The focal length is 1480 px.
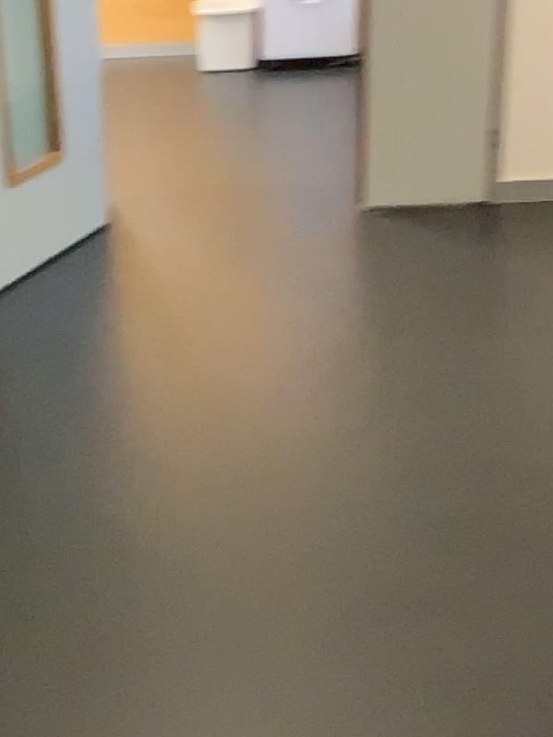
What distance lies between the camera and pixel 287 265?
15.4 ft

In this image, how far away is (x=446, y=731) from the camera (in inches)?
94.1

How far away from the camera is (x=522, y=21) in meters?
5.04

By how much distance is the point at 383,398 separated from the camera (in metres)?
3.66

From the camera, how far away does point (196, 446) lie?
3.42 metres

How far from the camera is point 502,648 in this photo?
8.56ft

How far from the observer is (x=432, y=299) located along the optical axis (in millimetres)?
4339
